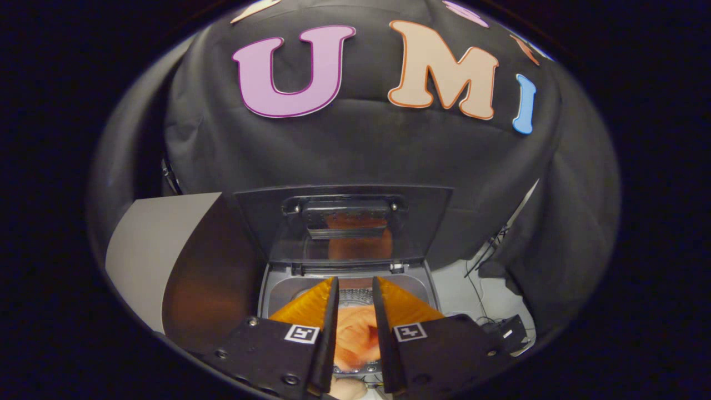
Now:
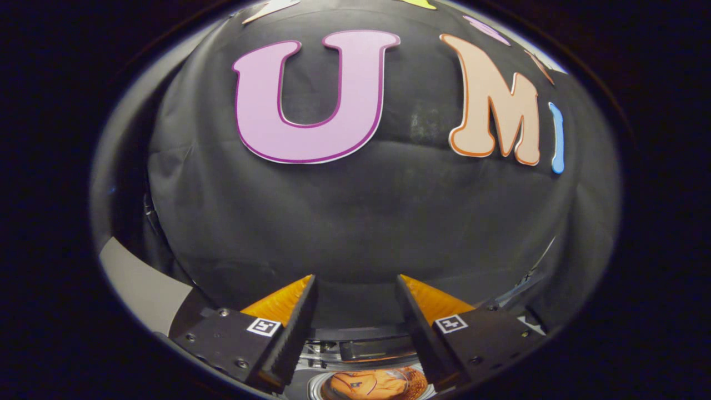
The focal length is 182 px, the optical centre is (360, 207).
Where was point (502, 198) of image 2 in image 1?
[449, 142]
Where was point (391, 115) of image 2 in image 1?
[349, 82]
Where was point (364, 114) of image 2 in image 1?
[329, 83]
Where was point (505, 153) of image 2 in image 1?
[447, 106]
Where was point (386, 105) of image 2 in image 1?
[345, 75]
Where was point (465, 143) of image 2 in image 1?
[402, 98]
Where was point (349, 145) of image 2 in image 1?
[320, 103]
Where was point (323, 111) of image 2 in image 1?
[302, 84]
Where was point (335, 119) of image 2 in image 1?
[310, 87]
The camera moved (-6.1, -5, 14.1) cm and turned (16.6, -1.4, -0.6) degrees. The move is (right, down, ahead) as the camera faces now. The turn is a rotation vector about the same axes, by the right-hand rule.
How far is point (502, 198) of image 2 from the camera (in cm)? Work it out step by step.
In image 1: (449, 142)
Lens distortion: too large to triangulate
Depth ~ 31.5 cm
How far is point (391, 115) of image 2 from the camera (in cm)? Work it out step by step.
In image 1: (349, 82)
Lens distortion: too large to triangulate
Depth ~ 23.8 cm
